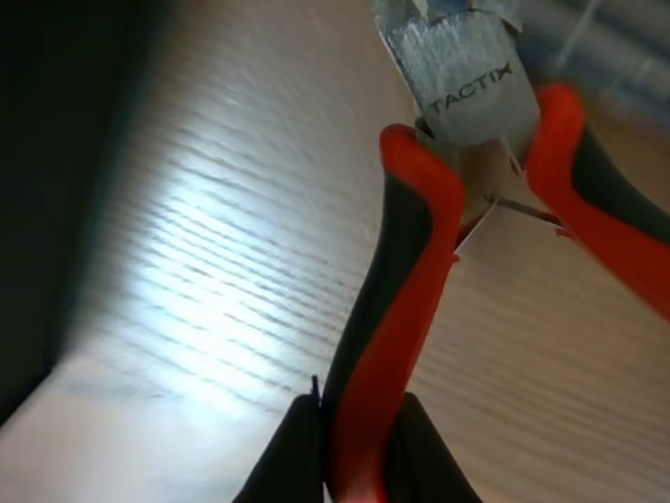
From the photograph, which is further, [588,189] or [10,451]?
[10,451]

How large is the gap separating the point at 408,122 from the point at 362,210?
0.03 meters

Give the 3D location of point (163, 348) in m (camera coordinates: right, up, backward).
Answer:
(-0.056, -0.031, -0.172)

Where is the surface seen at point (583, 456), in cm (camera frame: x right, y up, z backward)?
(8.5, -7.0, -17.8)

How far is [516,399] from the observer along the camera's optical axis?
0.17m

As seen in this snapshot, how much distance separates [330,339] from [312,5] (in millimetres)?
96

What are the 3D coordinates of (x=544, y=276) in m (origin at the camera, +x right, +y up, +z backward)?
(0.061, -0.007, -0.152)

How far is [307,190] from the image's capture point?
14.8 centimetres

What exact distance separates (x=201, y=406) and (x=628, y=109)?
0.518 feet

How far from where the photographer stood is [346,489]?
0.08 m

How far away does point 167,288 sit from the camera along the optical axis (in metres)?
0.16

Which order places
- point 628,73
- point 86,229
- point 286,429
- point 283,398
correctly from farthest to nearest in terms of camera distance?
1. point 283,398
2. point 86,229
3. point 628,73
4. point 286,429

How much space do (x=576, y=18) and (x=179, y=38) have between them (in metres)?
0.10

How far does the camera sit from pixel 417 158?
9.0cm

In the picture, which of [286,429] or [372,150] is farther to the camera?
[372,150]

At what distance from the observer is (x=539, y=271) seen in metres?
0.15

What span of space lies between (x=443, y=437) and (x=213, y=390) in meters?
0.08

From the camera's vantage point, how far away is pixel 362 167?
5.66 inches

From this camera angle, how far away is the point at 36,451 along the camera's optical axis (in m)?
0.19

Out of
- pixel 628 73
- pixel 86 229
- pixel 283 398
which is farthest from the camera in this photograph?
pixel 283 398

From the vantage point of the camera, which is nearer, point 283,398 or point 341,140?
point 341,140

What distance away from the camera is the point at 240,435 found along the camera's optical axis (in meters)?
0.18

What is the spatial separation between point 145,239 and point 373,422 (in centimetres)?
10.2
